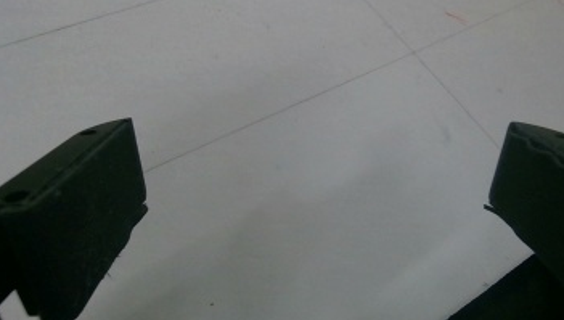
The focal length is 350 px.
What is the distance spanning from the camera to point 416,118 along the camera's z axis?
16.4 cm

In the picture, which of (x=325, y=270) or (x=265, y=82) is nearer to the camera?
(x=325, y=270)

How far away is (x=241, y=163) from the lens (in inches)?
5.83

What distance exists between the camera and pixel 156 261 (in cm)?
12.8

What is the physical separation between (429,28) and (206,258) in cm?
16.8

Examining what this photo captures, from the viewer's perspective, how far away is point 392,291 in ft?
0.42

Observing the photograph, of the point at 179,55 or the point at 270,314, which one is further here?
the point at 179,55

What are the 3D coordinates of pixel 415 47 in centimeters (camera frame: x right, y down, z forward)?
(7.2, -6.0, 18.5)

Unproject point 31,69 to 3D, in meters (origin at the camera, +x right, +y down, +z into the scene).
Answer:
(-0.114, -0.041, 0.163)

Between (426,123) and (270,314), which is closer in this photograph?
(270,314)

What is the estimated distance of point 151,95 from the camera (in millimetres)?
161

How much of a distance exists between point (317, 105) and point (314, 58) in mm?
29

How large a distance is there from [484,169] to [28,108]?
0.664 ft

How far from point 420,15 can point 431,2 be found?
15 millimetres

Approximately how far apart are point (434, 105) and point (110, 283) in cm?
15.9

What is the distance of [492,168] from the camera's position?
15.4cm

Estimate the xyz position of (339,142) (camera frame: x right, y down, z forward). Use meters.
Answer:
(0.026, -0.008, 0.155)

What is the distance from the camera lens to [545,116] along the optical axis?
0.554 feet

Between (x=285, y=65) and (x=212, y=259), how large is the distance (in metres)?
0.10

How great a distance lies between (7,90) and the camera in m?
0.16

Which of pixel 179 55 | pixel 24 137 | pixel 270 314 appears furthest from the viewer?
pixel 179 55

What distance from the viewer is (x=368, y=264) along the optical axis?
0.433ft

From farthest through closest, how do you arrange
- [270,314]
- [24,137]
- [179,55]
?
[179,55], [24,137], [270,314]
